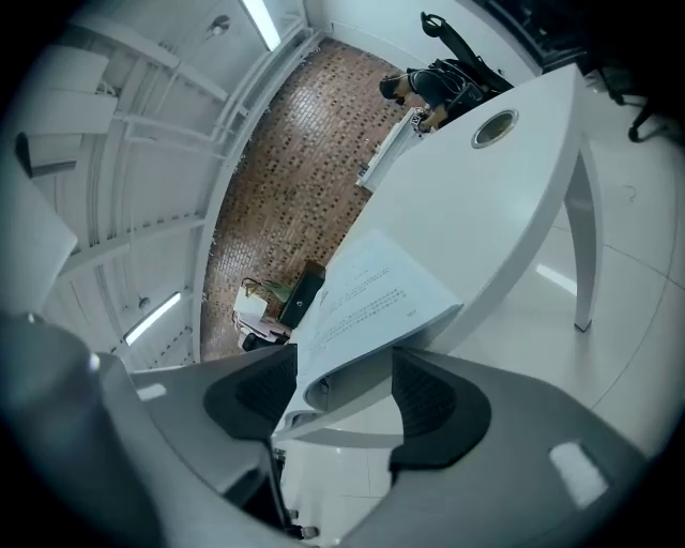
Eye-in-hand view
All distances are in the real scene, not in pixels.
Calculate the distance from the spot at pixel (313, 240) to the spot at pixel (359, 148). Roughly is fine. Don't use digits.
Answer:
Five feet.
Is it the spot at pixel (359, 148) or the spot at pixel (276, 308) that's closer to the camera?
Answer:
The spot at pixel (359, 148).
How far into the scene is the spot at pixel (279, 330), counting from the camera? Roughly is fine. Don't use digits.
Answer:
Eight feet.
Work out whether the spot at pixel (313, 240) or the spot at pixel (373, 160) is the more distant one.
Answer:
The spot at pixel (313, 240).
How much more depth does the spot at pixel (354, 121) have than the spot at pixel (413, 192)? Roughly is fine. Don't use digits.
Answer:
Five feet.
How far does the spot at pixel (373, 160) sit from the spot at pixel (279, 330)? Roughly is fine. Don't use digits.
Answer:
Nine feet.
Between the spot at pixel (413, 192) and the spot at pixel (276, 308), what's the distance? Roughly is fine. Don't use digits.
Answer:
Ten feet.
